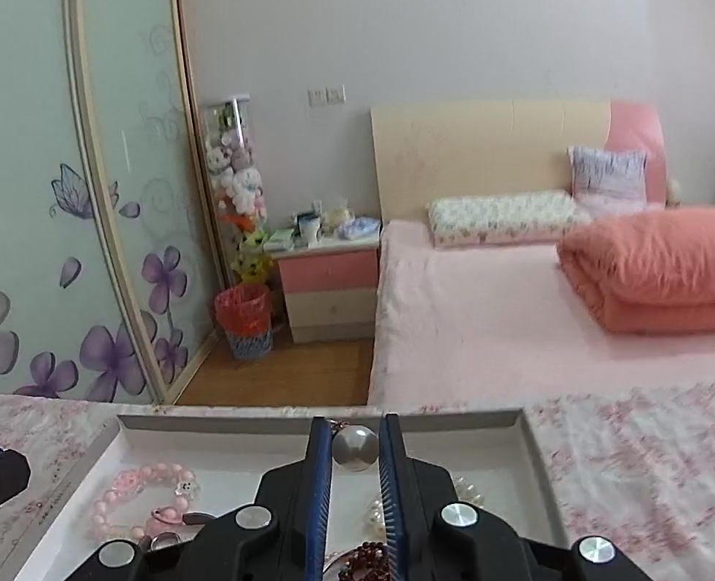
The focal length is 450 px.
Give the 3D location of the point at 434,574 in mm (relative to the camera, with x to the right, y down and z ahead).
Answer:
(13, 46, 62)

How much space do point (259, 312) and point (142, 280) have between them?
55.0 centimetres

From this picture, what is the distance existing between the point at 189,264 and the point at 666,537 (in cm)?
208.2

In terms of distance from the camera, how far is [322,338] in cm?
206.1

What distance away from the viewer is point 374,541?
0.774 ft

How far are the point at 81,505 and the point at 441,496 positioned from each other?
31.3 cm

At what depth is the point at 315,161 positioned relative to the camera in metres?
2.136

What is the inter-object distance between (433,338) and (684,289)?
25.62 inches

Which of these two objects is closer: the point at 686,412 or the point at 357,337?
the point at 686,412

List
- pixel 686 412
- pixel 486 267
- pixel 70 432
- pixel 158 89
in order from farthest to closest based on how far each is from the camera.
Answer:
pixel 158 89, pixel 486 267, pixel 70 432, pixel 686 412

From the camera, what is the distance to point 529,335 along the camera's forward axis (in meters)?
1.051

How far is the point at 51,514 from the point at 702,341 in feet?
4.172

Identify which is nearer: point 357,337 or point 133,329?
point 133,329

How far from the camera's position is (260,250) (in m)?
2.055

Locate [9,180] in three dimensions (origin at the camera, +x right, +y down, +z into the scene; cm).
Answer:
(-97.8, -32.9, 96.1)

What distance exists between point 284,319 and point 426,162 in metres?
1.009

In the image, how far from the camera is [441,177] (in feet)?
6.657

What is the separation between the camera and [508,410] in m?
0.291

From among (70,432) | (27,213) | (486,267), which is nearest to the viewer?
(70,432)

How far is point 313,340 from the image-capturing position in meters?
2.078

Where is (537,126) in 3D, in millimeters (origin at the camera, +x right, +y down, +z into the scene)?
(843, -782, 1905)

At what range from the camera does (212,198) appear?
7.176 ft
